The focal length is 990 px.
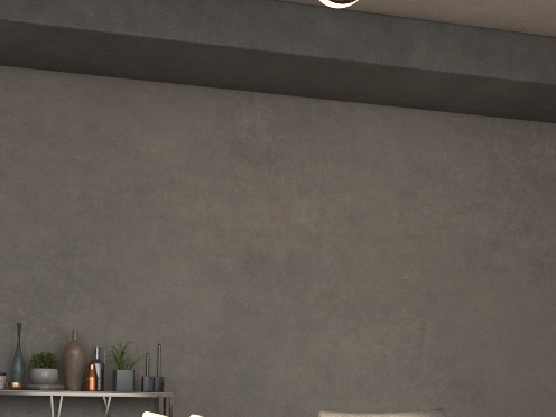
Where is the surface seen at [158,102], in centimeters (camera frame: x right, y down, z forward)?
(-75, -65, 629)

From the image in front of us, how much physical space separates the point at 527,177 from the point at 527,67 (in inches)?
40.3

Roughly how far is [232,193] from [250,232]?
27 cm

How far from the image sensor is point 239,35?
5740 mm

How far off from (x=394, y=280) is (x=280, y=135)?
1.22 meters

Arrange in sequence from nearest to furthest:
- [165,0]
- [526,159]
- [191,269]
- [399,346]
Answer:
[165,0]
[191,269]
[399,346]
[526,159]

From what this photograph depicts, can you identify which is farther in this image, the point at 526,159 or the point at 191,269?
the point at 526,159

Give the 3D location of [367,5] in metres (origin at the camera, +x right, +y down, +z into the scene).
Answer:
(0.50, -1.14, 5.95)

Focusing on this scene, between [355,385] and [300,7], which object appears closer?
[300,7]

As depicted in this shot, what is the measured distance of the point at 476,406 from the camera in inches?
265

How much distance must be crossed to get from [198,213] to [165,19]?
125cm

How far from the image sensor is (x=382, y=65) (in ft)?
19.8

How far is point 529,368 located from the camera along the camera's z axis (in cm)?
691

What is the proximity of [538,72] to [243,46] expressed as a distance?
1903mm

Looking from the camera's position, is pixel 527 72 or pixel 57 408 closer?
pixel 57 408

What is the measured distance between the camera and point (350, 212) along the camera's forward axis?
6.63 m

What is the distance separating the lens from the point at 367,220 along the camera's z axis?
666cm

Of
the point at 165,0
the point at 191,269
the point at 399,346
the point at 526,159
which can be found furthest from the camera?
the point at 526,159

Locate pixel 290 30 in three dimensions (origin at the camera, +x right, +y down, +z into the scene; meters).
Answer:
(0.06, -1.00, 5.86)

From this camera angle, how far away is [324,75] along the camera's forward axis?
622 centimetres

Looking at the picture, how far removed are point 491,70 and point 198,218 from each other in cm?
198

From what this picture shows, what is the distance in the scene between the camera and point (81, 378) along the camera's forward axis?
566 centimetres

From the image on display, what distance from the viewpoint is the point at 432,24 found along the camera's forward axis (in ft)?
20.3
